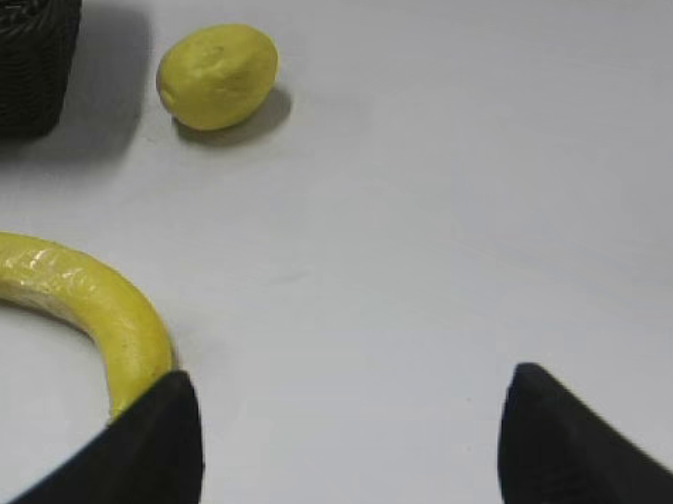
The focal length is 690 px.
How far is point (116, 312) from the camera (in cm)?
36.2
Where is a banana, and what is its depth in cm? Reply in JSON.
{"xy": [61, 300], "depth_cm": 37.0}
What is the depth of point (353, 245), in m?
0.450
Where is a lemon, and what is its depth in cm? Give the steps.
Pixel: (218, 74)
Endpoints: (162, 105), (276, 48)
Span in pixels = sqrt((276 - 162)^2 + (105 - 48)^2) = 127 px
True span: about 9.0 cm
Depth = focal length * true span / span in pixels = 690 * 9.0 / 127 = 48.9 cm
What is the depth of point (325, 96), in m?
0.546
